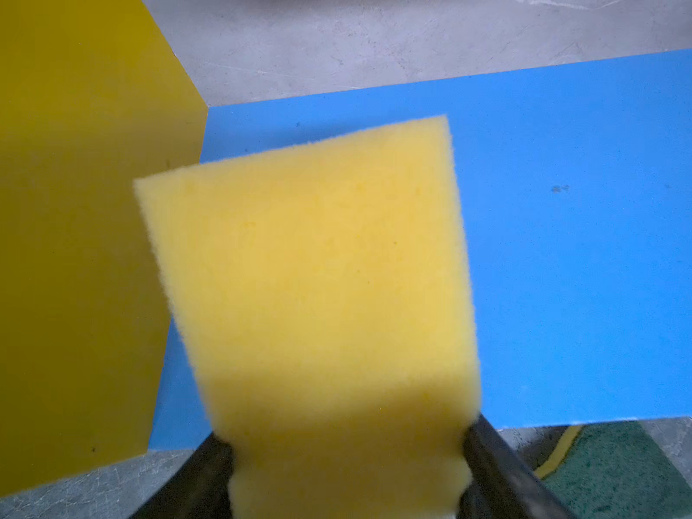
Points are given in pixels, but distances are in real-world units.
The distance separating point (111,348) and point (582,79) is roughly 11.8 inches.
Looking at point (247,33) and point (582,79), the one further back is point (247,33).
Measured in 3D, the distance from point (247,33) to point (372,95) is 9.4 inches.
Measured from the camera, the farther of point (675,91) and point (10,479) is point (675,91).
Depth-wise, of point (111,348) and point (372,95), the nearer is point (111,348).
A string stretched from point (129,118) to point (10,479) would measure 5.2 inches.
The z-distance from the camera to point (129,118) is 5.5 inches.
